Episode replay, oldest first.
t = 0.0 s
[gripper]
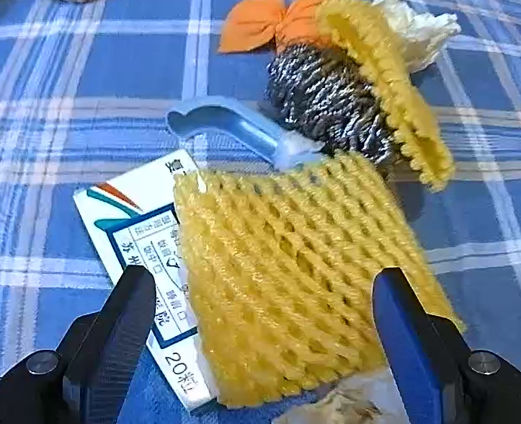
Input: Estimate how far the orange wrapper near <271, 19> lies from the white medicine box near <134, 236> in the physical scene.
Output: 14.5 cm
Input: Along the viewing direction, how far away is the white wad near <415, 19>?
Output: 20.5 cm
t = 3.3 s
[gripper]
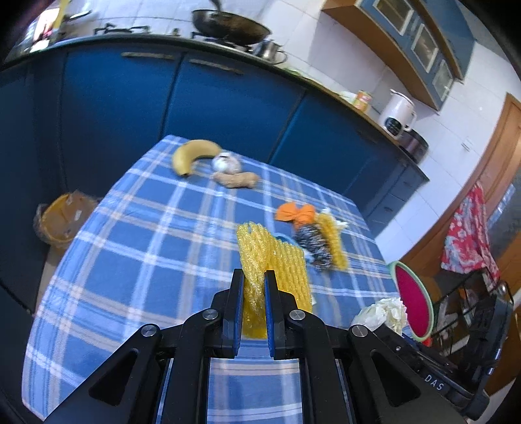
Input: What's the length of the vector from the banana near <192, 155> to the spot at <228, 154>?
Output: 6.9 cm
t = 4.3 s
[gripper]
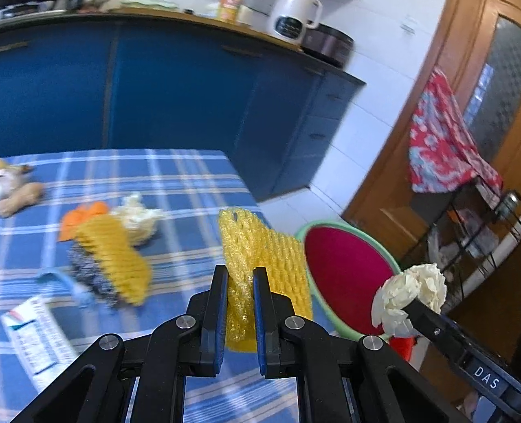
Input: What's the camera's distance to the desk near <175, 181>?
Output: 37.2 cm
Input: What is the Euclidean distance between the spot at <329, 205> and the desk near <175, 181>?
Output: 133.6 cm
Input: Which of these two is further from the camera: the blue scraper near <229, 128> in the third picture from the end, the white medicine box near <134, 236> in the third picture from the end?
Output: The blue scraper
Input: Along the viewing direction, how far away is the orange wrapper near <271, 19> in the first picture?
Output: 22.7 cm
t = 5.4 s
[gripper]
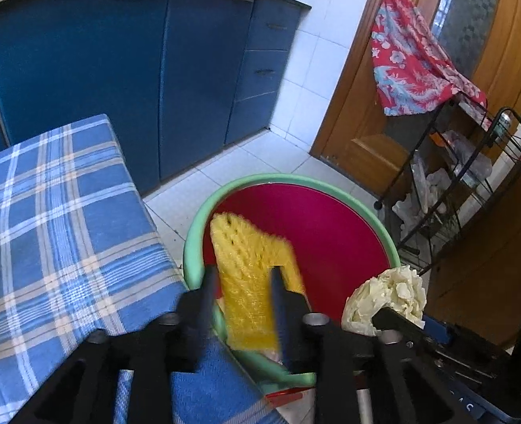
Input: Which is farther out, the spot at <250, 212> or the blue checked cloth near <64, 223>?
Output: The spot at <250, 212>
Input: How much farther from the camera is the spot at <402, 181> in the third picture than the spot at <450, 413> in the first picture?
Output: 113.8 cm
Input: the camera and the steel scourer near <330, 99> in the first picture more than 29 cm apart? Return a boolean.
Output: False
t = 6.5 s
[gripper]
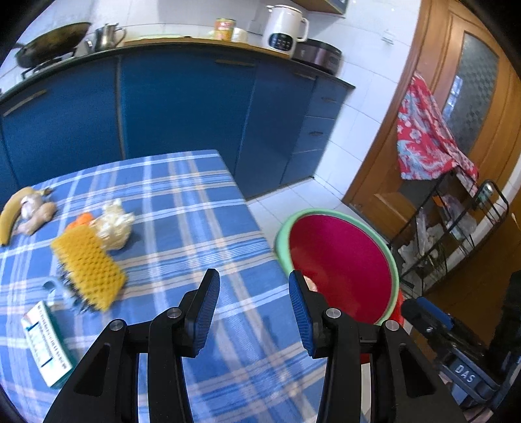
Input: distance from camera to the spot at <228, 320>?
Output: 18.4 cm
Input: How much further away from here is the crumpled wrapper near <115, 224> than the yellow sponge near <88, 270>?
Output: 4.6 cm
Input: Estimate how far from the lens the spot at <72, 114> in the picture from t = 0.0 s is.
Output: 20.0 cm
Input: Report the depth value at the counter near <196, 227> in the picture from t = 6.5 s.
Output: 25.6 cm
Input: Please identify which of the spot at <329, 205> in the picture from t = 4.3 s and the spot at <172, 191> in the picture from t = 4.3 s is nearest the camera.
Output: The spot at <172, 191> in the picture from t = 4.3 s
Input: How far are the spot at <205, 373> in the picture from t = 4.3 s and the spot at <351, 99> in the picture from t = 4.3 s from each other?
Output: 148.9 cm
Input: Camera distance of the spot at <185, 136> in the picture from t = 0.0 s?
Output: 20.2 cm
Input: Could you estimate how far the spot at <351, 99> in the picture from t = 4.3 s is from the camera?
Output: 127.0 cm
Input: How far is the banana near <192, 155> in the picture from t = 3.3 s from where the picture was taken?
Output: 34.6 cm
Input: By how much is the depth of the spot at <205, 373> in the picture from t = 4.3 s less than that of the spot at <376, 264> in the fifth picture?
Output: 28.8 cm
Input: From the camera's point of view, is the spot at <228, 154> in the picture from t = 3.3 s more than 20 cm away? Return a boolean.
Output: True
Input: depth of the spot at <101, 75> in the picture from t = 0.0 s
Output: 21.5 cm
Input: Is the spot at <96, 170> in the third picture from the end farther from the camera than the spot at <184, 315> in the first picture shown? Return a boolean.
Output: True
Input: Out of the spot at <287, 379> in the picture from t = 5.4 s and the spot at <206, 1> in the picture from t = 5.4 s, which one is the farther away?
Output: The spot at <206, 1> in the picture from t = 5.4 s
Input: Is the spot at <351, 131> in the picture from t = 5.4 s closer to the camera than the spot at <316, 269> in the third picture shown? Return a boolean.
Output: False
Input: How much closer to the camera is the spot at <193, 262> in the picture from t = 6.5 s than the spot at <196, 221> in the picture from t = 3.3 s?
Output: 4.3 cm
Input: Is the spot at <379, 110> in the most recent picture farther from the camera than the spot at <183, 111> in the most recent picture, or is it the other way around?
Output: The spot at <379, 110> in the most recent picture
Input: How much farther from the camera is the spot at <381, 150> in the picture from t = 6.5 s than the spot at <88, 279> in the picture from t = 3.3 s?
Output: 85.7 cm
